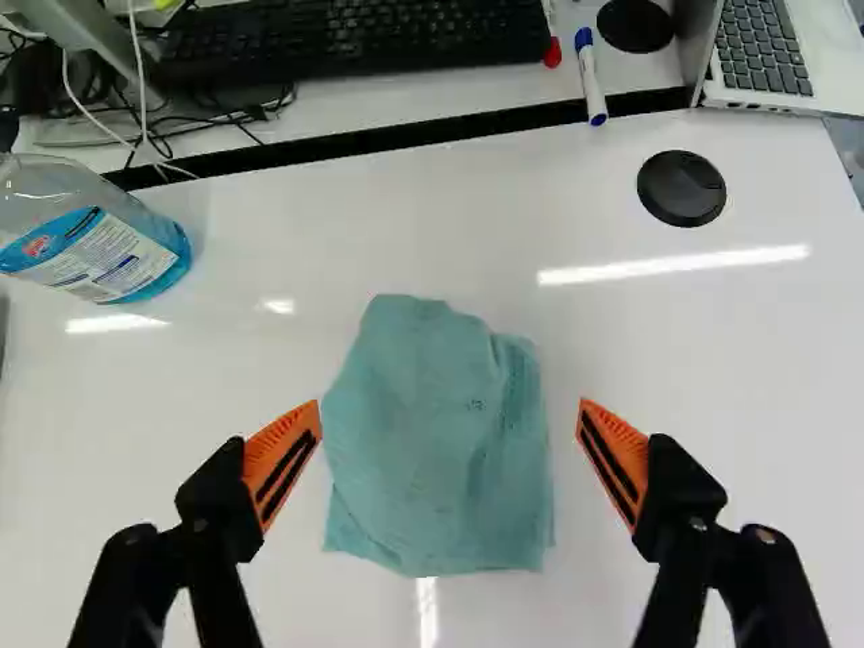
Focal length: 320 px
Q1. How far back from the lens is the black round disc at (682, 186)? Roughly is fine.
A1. 33 cm

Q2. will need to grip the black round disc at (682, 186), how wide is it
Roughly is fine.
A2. 9 cm

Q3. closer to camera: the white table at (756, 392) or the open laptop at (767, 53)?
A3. the white table

